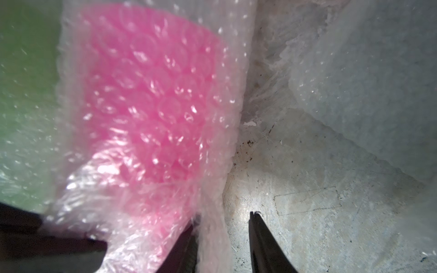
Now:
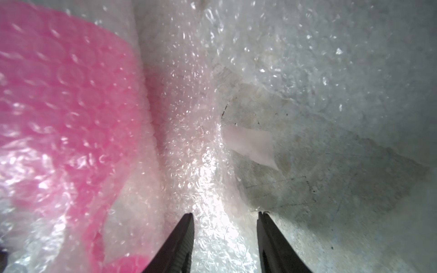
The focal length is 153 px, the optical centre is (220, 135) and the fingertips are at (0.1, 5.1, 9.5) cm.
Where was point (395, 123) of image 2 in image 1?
[404, 151]
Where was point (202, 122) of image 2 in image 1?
[250, 136]
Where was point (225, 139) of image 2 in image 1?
[270, 153]
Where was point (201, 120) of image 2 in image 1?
[250, 135]
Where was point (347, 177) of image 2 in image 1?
[366, 188]
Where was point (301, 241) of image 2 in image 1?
[327, 237]
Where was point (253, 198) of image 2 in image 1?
[291, 204]
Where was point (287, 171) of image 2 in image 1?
[321, 181]
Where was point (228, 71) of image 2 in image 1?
[278, 96]
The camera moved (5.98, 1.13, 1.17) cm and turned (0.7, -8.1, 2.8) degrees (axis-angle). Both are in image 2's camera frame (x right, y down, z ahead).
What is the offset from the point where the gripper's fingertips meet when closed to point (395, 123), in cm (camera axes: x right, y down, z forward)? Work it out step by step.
Same point in image 1: (404, 151)
Lens distortion: small
Corrected for the turn = (404, 151) rotated by (-0.7, 8.1, -2.8) degrees = (469, 145)
Disparity in x = 469 − 395 = 74 px
Pixels from centre = 469 − 220 = 249 px
Depth = (focal length × move right − pixels from centre × move ahead) / disparity = (153 × 5.98 − 249 × 1.17) / 74 = (914.94 − 291.33) / 74 = 623.61 / 74 = 8.4 cm
Right of the camera = (x − centre x) × depth / focal length = (395 − 220) × 8.4 / 153 = 9.6 cm
Down from the camera = (y − centre y) × depth / focal length = (123 − 135) × 8.4 / 153 = -0.7 cm
From the fingertips = (right, down, depth) − fingertips = (9.6, -0.7, 8.4) − (0.1, 5.1, 9.5) = (9.5, -5.8, -1.1) cm
Would closing now pinch that exact spot? no
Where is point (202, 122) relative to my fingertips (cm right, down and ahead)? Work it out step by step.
Same point in image 1: (250, 136)
Lens distortion: small
Corrected for the turn = (250, 136) rotated by (-0.7, 8.1, -2.8) degrees = (273, 136)
Disparity in x = 273 − 202 = 71 px
Pixels from centre = 273 − 220 = 53 px
Depth = (focal length × move right − pixels from centre × move ahead) / disparity = (153 × 5.98 − 53 × 1.17) / 71 = (914.94 − 62.01) / 71 = 852.93 / 71 = 12.0 cm
Right of the camera = (x − centre x) × depth / focal length = (202 − 220) × 12.0 / 153 = -1.4 cm
Down from the camera = (y − centre y) × depth / focal length = (122 − 135) × 12.0 / 153 = -1.0 cm
From the fingertips = (right, down, depth) − fingertips = (-1.4, -1.0, 12.0) − (0.1, 5.1, 9.5) = (-1.5, -6.1, 2.5) cm
Would closing now pinch that exact spot? no
